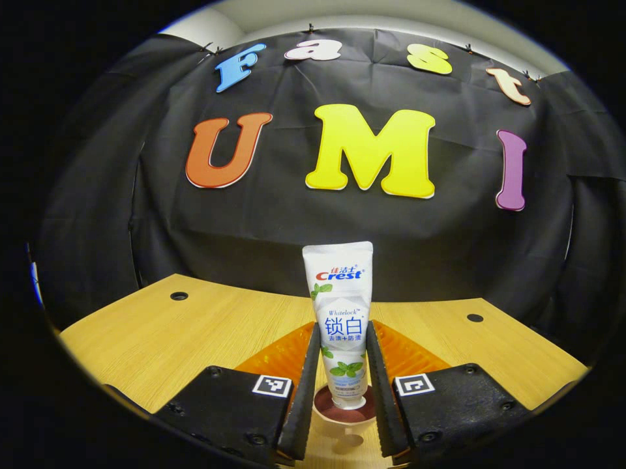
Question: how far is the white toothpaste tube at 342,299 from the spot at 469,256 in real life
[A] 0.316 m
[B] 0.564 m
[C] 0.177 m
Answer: B

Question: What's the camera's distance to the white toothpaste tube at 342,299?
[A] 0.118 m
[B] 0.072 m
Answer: A

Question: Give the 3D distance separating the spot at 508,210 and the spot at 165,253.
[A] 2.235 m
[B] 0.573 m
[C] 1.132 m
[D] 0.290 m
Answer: C

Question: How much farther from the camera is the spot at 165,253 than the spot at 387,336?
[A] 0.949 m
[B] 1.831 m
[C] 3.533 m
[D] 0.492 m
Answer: D

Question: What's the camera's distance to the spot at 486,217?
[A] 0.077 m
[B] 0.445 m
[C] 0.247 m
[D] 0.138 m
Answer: B

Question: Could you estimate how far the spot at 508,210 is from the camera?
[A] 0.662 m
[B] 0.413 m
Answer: B

